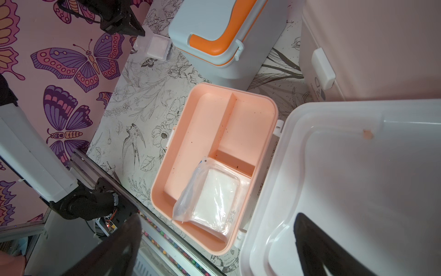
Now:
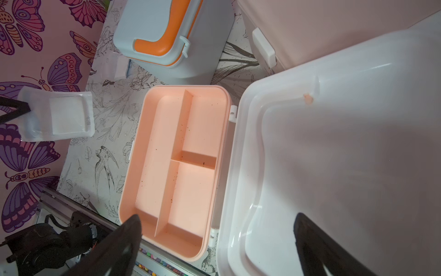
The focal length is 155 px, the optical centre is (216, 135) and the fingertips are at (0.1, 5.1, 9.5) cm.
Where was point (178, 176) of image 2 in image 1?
[210, 172]
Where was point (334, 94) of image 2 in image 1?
[396, 135]
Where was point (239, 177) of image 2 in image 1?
[273, 189]
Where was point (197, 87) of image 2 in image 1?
[245, 93]
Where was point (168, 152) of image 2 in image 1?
[206, 149]
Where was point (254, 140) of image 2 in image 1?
[296, 157]
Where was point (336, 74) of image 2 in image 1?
[403, 119]
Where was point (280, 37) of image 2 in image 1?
[347, 65]
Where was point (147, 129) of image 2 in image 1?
[186, 121]
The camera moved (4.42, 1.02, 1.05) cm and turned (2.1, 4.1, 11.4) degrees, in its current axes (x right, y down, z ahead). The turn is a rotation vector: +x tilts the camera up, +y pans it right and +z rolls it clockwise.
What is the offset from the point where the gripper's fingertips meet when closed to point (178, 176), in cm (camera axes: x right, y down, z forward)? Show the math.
In image 1: (210, 172)
Lens distortion: small
Corrected for the turn = (210, 172) rotated by (-2.1, -4.1, -11.4) degrees = (207, 180)
Parallax in x = 207 - 178 = 29 px
Pixels from centre = 207 - 216 = -9 px
Depth = (focal length * move right - pixels from centre * move ahead) / parallax = (155 * 4.42 - (-9) * 1.05) / 29 = (685.1 - (-9.45)) / 29 = 694.55 / 29 = 23.9 cm
Right of the camera ~ -5.8 cm
Down from the camera ~ 5.8 cm
Offset = (right, down, depth) - fingertips = (-5.8, 5.8, 23.9) - (0.1, 5.1, 9.5) = (-5.9, 0.7, 14.4) cm
Between the fingers? no
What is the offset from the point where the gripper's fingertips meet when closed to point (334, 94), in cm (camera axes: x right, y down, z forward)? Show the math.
In image 1: (396, 135)
Lens distortion: small
Corrected for the turn = (396, 135) rotated by (-2.1, -4.1, -11.4) degrees = (369, 109)
Parallax in x = 369 - 334 = 35 px
Pixels from centre = 369 - 216 = 153 px
Depth = (focal length * move right - pixels from centre * move ahead) / parallax = (155 * 4.42 - 153 * 1.05) / 35 = (685.1 - 160.65) / 35 = 524.45 / 35 = 15.0 cm
Right of the camera ~ 11.4 cm
Down from the camera ~ -3.7 cm
Offset = (right, down, depth) - fingertips = (11.4, -3.7, 15.0) - (0.1, 5.1, 9.5) = (11.3, -8.8, 5.5) cm
Between the fingers? no
